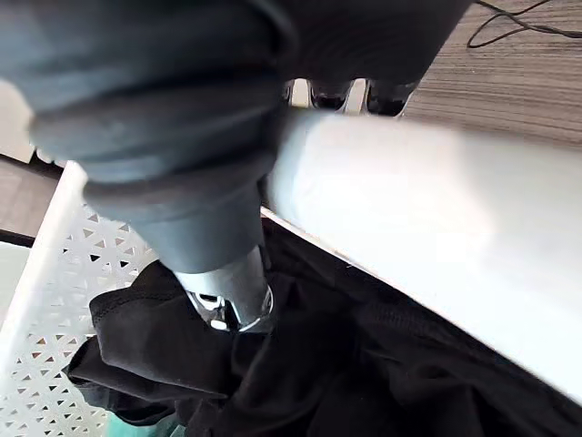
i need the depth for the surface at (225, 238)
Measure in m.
About 0.06 meters from the camera.

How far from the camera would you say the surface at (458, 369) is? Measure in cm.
The depth is 10 centimeters.

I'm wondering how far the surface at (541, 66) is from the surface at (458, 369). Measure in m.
Just about 0.77 meters.

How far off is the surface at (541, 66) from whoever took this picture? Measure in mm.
Close to 566 millimeters.

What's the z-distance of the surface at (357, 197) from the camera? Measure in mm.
Looks like 63 millimeters.

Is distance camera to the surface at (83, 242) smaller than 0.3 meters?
Yes.

